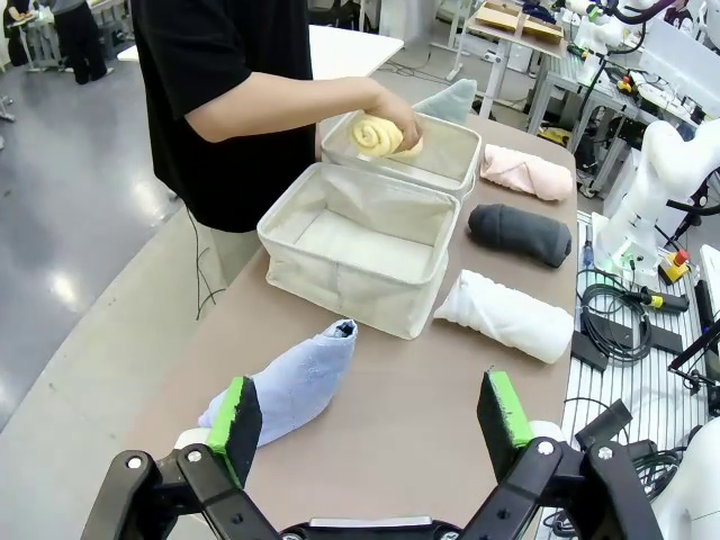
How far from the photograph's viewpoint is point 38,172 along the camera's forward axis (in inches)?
87.40

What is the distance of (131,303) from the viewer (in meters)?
1.653

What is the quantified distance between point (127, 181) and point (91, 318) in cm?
100.7

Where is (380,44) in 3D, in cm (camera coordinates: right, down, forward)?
(9.1, -93.7, 147.6)

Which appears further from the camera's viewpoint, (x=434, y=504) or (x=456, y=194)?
(x=456, y=194)

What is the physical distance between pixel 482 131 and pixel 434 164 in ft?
0.976

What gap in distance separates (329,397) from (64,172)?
9.071 ft

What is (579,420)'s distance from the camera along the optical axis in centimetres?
71.9

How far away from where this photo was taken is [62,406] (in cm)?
130.9

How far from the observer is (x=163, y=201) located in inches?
82.61

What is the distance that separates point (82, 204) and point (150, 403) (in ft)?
6.979

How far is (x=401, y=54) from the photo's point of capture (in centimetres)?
373.5

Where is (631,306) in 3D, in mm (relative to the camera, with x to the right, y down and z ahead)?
(714, 83, 898)

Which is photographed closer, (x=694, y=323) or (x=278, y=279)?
(x=278, y=279)

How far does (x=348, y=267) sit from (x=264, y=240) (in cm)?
13.8

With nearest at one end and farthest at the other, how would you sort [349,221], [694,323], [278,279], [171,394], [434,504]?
[434,504] < [171,394] < [278,279] < [349,221] < [694,323]

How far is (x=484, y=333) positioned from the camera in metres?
0.630

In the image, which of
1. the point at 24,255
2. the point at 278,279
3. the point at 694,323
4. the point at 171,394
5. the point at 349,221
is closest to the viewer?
the point at 171,394

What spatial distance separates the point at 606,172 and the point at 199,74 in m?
2.585

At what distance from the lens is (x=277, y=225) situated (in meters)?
0.697

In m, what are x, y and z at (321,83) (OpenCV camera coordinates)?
(-0.057, -0.294, 0.580)

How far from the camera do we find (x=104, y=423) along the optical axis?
51.16 inches
